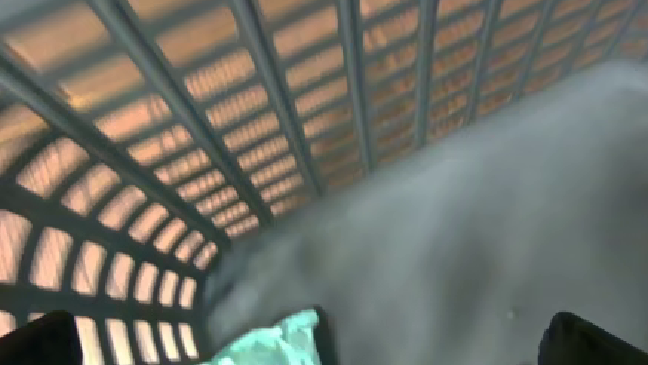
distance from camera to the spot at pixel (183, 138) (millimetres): 201
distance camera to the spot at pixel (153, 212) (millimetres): 235
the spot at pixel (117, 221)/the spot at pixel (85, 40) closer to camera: spot at pixel (85, 40)
